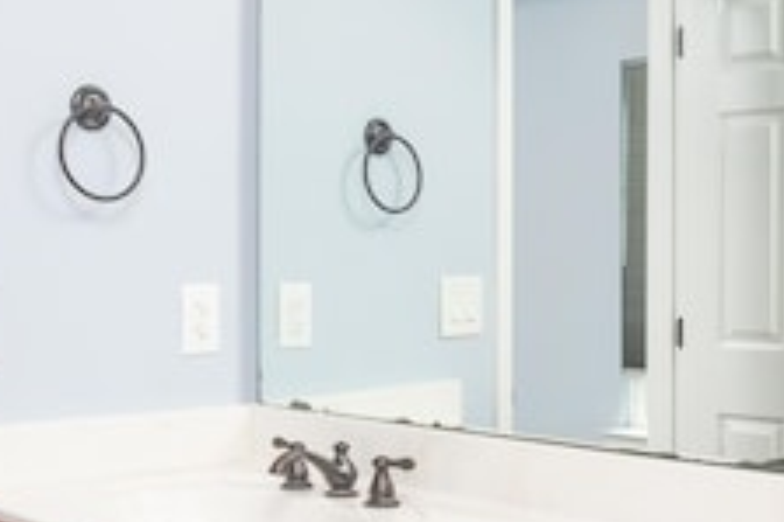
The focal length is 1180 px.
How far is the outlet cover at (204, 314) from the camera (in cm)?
206.1
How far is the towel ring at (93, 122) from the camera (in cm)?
190.3
